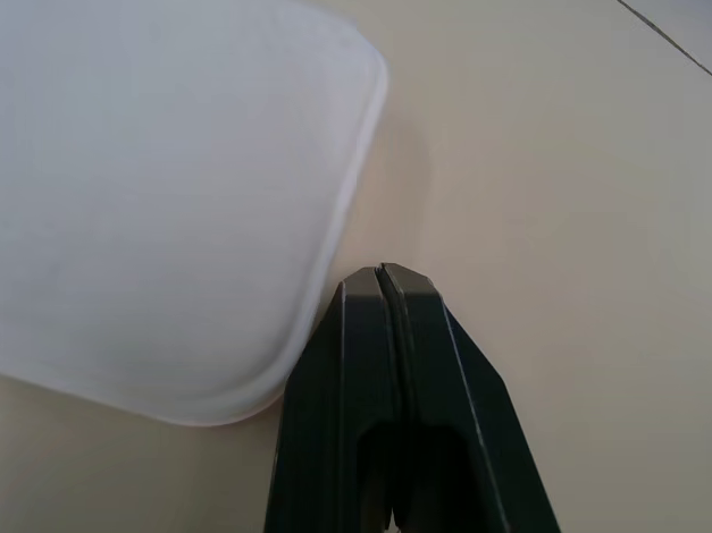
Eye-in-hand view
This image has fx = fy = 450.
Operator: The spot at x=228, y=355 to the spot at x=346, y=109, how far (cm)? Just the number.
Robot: 6.5
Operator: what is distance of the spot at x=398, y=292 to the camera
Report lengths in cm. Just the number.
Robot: 7.3
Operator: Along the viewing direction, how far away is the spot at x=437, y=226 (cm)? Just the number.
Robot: 10.6
